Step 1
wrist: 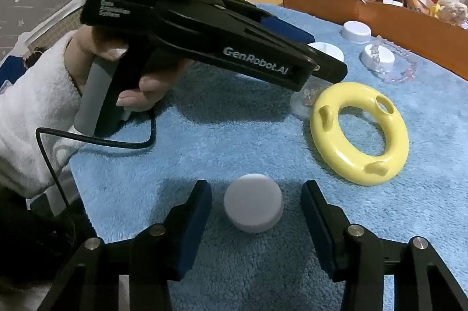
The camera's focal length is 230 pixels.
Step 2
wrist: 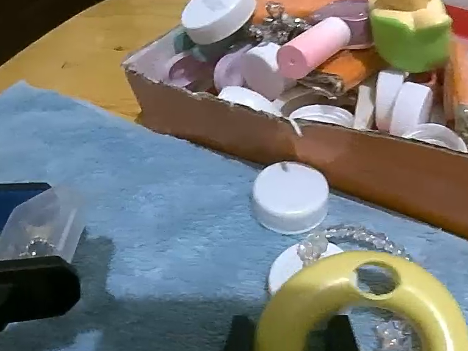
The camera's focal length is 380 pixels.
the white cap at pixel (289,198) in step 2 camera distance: 0.148 metres
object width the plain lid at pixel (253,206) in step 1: 0.030 metres
